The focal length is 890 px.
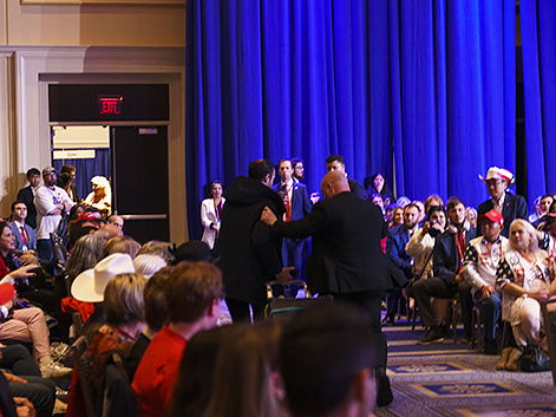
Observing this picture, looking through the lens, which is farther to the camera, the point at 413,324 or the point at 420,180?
the point at 420,180

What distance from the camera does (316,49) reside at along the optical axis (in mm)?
14177

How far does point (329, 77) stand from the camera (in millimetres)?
14292

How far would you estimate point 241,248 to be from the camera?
21.2ft

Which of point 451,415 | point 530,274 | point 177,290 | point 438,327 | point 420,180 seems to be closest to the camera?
point 177,290

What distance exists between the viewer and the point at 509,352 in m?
7.20

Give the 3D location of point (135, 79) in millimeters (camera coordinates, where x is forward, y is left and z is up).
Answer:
(14242, 2256, 2030)

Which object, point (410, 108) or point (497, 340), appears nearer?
point (497, 340)

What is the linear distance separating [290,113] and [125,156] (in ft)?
8.98

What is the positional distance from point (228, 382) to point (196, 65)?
39.8 feet

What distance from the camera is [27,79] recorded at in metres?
13.8

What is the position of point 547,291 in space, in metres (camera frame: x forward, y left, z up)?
(7.10, -2.15, -0.66)

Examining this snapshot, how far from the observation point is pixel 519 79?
15.2 meters

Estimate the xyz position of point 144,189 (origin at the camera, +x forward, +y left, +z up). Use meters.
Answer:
(14.49, 2.15, 0.30)

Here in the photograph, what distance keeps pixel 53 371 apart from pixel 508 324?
4.08 metres

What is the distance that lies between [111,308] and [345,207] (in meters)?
2.66

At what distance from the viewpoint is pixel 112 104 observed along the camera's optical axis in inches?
559

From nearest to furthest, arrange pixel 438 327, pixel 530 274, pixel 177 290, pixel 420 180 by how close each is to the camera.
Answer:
pixel 177 290 < pixel 530 274 < pixel 438 327 < pixel 420 180

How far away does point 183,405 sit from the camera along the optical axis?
91.6 inches

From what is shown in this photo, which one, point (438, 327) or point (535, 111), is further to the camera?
point (535, 111)

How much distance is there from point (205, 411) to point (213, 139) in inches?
469

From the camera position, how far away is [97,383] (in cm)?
326

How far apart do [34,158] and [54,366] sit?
9269 millimetres
